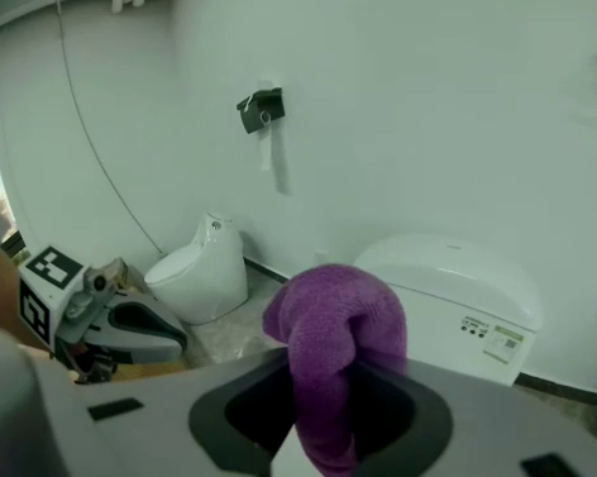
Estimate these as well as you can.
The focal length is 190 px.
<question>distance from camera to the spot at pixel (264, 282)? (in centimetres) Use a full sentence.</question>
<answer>Relative to the camera, the spot at pixel (264, 282) sits at a depth of 145.4 centimetres.</answer>
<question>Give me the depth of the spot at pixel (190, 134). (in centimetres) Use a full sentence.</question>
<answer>From the viewpoint of this photo, the spot at pixel (190, 134) is 139.4 centimetres away.</answer>
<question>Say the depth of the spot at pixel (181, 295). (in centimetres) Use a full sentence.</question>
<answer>From the viewpoint of this photo, the spot at pixel (181, 295) is 101.1 centimetres away.</answer>
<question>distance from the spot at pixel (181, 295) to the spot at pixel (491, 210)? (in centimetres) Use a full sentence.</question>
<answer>The distance of the spot at pixel (181, 295) from the spot at pixel (491, 210) is about 140.8 centimetres.</answer>
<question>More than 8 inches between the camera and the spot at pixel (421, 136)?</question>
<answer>Yes.</answer>
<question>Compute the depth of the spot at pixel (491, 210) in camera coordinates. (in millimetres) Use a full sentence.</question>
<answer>The estimated depth of the spot at pixel (491, 210) from the camera is 341 millimetres.</answer>
